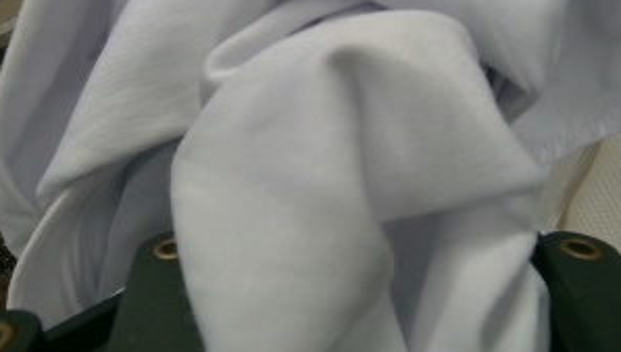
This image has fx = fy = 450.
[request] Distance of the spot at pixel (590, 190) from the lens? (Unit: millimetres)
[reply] Somewhere near 339mm.
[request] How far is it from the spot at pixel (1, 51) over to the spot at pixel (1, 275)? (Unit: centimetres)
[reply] About 156.9cm apart.
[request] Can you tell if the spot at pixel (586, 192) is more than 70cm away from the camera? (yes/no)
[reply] no
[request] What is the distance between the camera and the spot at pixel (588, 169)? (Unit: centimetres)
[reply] The spot at pixel (588, 169) sits about 34.8cm away.
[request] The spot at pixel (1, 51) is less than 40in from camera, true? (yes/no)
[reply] no
